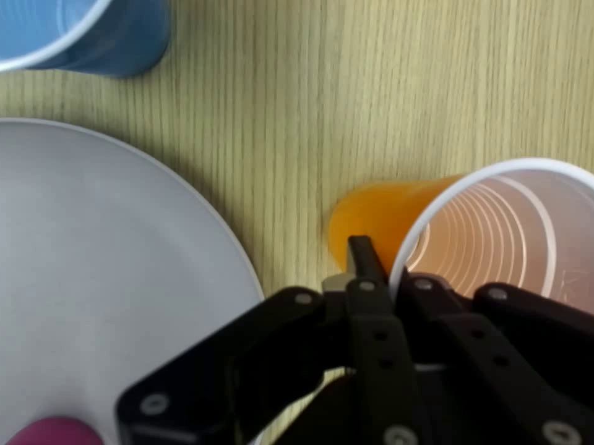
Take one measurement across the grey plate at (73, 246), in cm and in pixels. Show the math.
True span: about 16.6 cm
Edges: (75, 126), (75, 417)
Span in pixels = 417 - 126 = 291 px
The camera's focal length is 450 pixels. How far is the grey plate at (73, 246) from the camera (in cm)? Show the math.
Distance from the camera = focal length * true span / span in pixels = 450 * 16.6 / 291 = 25.7 cm
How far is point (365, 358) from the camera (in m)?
0.091
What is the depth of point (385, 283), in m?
0.134
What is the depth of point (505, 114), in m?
0.253
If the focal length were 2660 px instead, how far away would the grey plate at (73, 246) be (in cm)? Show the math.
Distance from the camera = focal length * true span / span in pixels = 2660 * 16.6 / 291 = 151.7 cm
